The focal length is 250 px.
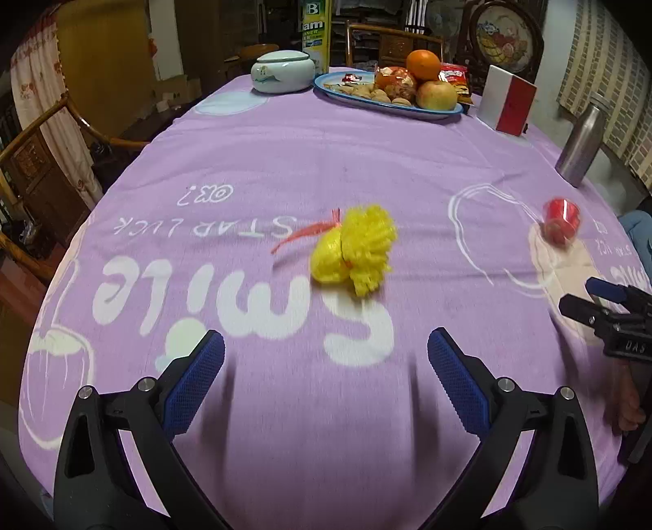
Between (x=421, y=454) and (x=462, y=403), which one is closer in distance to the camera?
(x=462, y=403)

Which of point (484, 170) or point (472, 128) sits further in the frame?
point (472, 128)

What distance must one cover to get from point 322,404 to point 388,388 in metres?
0.037

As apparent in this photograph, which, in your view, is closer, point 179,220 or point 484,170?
point 179,220

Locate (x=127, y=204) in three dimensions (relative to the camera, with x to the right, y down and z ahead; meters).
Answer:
(-0.222, -0.063, 0.210)

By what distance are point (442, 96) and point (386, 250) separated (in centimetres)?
40.2

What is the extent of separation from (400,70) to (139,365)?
0.543 m

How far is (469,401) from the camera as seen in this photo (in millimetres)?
64

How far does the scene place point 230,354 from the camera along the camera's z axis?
0.131 metres

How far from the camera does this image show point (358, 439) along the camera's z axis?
106 millimetres

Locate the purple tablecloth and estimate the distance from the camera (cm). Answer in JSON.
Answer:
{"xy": [285, 163], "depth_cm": 24.7}

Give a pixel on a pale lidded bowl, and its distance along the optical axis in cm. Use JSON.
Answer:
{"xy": [283, 71], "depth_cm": 37.5}

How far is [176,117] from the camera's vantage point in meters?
1.405

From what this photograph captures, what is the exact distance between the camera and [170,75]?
144.8 cm

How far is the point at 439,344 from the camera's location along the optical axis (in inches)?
3.74

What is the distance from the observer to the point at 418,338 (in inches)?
5.55

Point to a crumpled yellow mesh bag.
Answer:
[354,250]

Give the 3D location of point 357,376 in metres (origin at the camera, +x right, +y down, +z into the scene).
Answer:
(0.017, 0.063, 0.127)

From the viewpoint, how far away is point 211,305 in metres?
0.149

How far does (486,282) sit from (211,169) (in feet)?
0.939
